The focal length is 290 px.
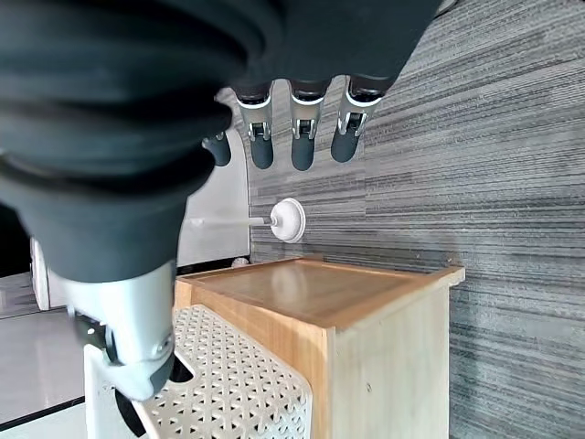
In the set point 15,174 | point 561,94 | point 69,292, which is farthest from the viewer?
point 561,94

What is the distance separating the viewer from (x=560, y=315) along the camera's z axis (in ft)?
1.46

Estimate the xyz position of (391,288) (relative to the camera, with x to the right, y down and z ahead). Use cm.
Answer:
(17.4, 8.3, 43.4)

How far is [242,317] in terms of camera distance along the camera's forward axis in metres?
0.35

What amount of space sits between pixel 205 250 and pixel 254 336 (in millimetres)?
584

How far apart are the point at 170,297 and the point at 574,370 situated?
2.071 feet

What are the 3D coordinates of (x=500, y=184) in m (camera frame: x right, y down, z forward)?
(0.386, -0.085, 0.494)

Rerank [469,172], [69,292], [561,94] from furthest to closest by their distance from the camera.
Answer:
[469,172] > [561,94] > [69,292]

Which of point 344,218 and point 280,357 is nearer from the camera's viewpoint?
point 280,357

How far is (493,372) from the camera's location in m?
0.52

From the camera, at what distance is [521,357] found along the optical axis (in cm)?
48.3

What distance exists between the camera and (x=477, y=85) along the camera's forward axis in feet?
1.67

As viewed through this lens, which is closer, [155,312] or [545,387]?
[155,312]

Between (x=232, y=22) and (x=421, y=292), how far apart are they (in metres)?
0.44

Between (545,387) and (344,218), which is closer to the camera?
(545,387)

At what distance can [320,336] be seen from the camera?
277mm

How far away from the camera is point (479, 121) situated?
1.672 feet

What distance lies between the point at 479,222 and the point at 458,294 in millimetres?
143

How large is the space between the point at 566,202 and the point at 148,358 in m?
0.60

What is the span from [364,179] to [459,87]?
0.817 ft

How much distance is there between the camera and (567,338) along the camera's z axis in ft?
1.44

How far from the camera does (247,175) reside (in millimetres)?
1004

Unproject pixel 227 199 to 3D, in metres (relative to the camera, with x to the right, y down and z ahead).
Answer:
(-0.163, -0.111, 0.936)
